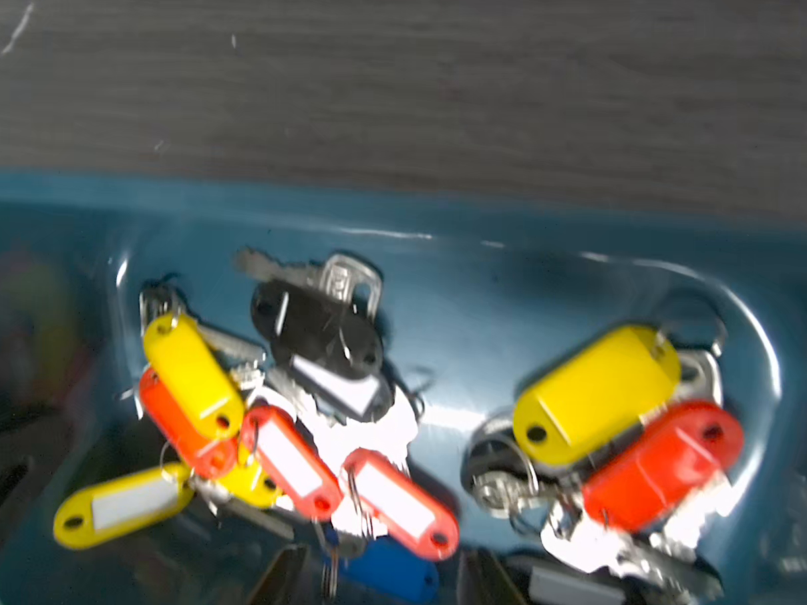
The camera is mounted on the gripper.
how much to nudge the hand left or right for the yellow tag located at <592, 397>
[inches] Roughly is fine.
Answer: right 2
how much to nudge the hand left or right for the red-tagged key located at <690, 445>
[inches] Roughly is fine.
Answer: right 3
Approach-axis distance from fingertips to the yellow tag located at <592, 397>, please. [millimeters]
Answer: 41
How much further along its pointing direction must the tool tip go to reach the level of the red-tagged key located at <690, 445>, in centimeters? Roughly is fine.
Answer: 3
